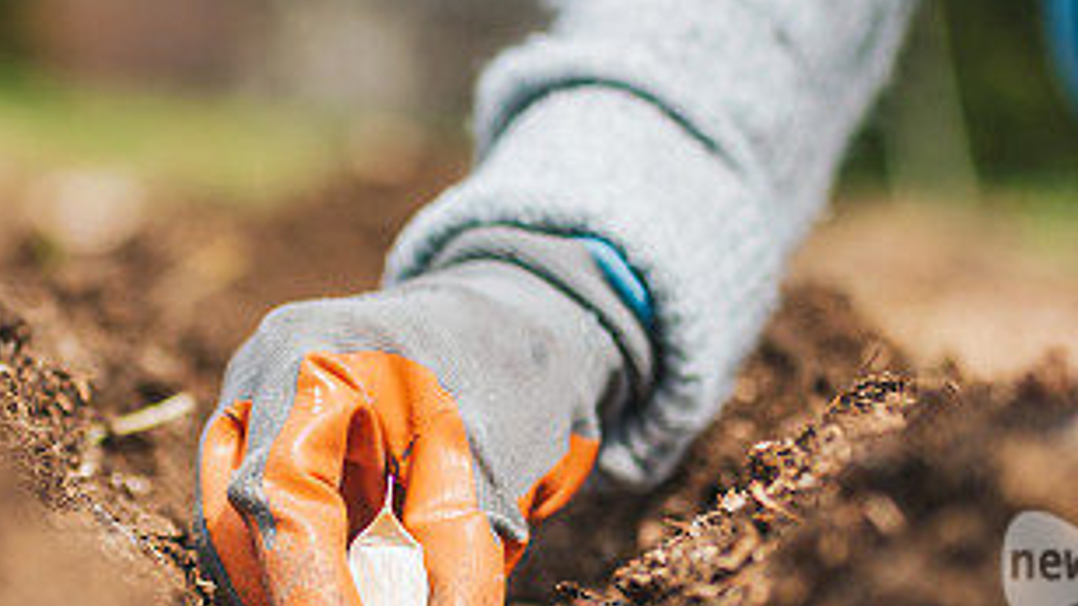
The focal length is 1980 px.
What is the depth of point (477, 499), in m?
0.435
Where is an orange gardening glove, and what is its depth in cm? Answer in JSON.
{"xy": [418, 439], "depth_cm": 44.2}
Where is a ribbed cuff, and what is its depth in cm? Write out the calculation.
Pixel: (649, 229)
Edges: (523, 110), (733, 387)
Apparent size = √((733 − 523)² + (387 − 110)²) = 348 px
Real size ≈ 9.2 cm
Distance = focal length × real size / apparent size = 1980 × 9.2 / 348 = 52.3 cm
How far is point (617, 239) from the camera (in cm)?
50.5
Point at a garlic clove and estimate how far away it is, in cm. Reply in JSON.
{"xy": [390, 593], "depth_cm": 42.6}
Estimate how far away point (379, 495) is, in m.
0.448
